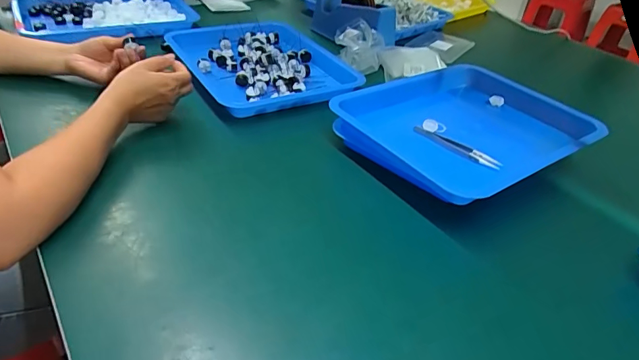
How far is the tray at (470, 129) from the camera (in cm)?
63.9
